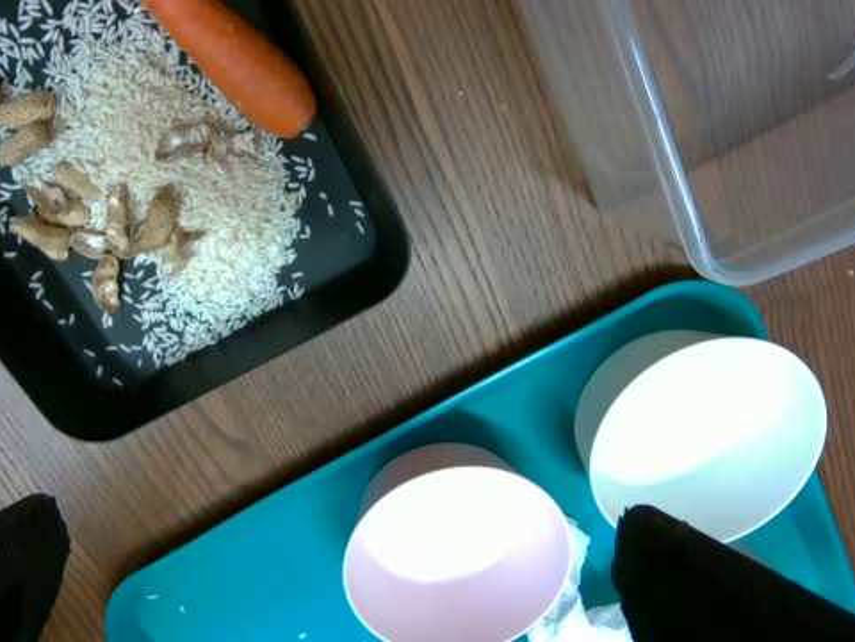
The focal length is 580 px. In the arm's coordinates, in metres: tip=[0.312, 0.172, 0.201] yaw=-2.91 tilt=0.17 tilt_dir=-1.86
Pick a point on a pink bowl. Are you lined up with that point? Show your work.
Pink bowl: pixel (456, 546)
Going straight down, the gripper lands at: (307, 263)
Gap right in the picture ≈ 0.089 m
Gap up in the picture ≈ -0.173 m
Picture right, in the arm's axes = (cos(yaw), sin(yaw)) = (cos(-2.91), sin(-2.91)) = (-0.973, -0.230)
Picture up, in the arm's axes = (-sin(yaw), cos(yaw)) = (0.230, -0.973)
Move = gap right * picture right + gap up * picture up = 0.089 * (-0.973, -0.230) + (-0.173) * (0.230, -0.973) = (-0.126, 0.148) m
Goal = tip + move = (0.312, 0.172) + (-0.126, 0.148) = (0.186, 0.320) m
Distance to move = sqrt((-0.126)^2 + 0.148^2) = 0.194 m
Lined up (within 0.02 m)? 0.194 >= 0.02, so no
